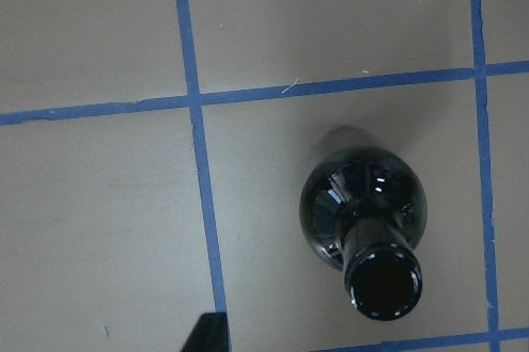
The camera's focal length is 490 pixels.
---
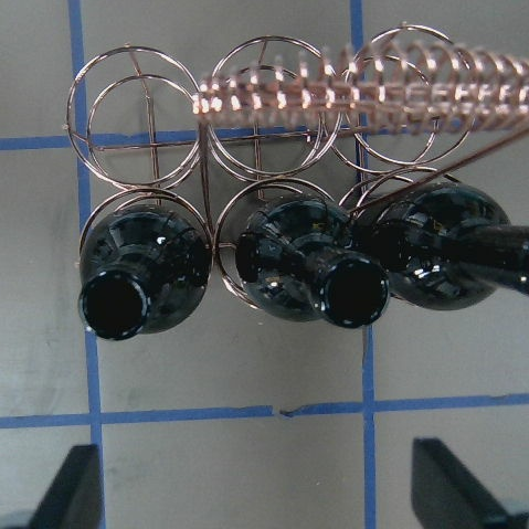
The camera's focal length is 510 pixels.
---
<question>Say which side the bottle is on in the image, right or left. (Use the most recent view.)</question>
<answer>left</answer>
